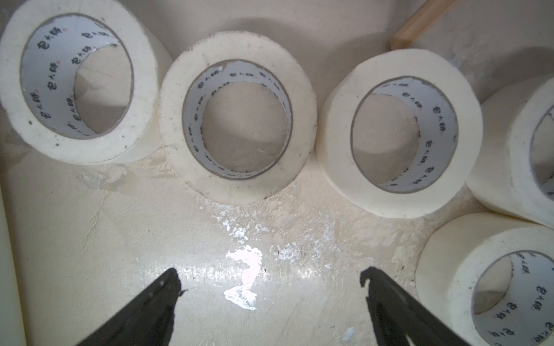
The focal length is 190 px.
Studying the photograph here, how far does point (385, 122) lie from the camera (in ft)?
0.588

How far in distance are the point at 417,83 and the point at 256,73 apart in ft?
0.401

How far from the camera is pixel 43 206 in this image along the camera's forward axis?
0.594ft

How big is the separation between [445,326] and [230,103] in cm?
18.1

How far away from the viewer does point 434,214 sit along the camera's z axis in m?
0.187

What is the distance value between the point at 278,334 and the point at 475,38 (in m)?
0.318

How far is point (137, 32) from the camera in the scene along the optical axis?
0.137 m

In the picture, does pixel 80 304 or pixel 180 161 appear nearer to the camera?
pixel 180 161

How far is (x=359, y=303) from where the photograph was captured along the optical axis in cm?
19.3

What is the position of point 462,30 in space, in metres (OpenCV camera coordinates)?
(0.169, -0.117, 0.173)

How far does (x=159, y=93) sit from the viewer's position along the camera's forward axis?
141 mm

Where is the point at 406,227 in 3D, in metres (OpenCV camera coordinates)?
(0.129, 0.051, 0.188)

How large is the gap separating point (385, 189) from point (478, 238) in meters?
0.089

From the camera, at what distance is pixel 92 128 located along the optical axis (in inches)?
6.94

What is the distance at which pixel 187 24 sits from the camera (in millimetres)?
170

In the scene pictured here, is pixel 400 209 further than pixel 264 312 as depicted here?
No

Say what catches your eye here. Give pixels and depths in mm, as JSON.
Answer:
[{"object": "masking tape roll", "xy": [239, 46], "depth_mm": 138}]
